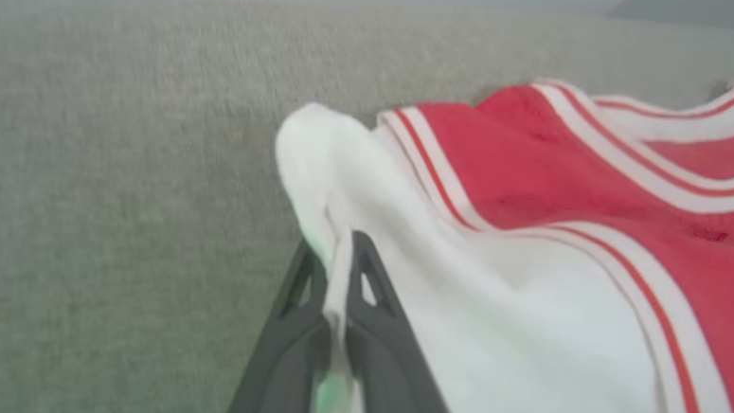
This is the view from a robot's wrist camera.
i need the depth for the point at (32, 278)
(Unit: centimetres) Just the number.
12

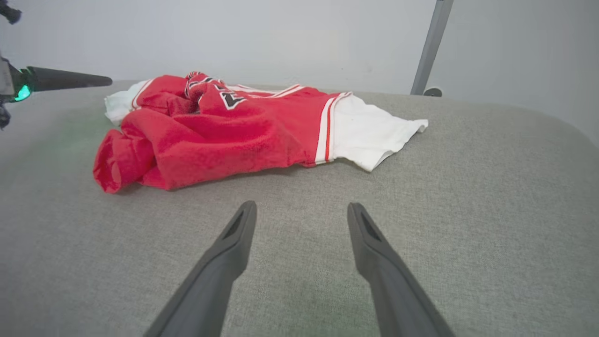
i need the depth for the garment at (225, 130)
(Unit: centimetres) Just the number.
23

